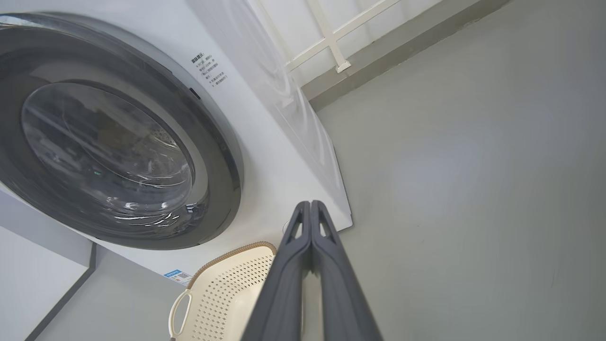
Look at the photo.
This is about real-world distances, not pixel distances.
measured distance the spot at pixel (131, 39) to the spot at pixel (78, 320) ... 143 centimetres
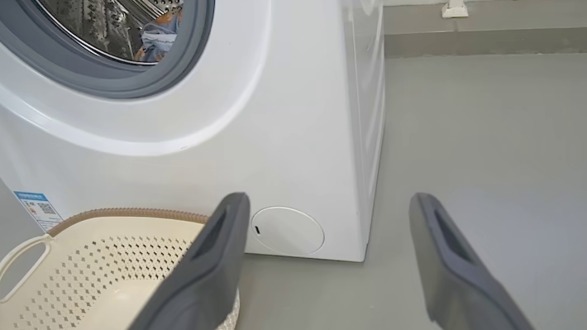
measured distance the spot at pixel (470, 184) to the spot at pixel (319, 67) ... 43 centimetres
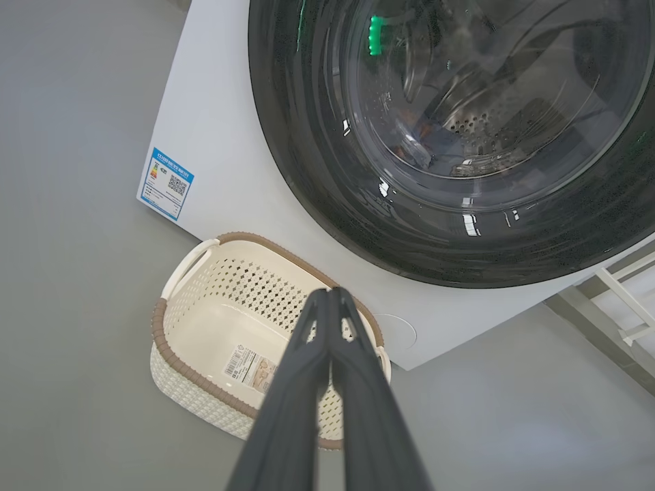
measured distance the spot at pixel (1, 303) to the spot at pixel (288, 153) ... 37 centimetres
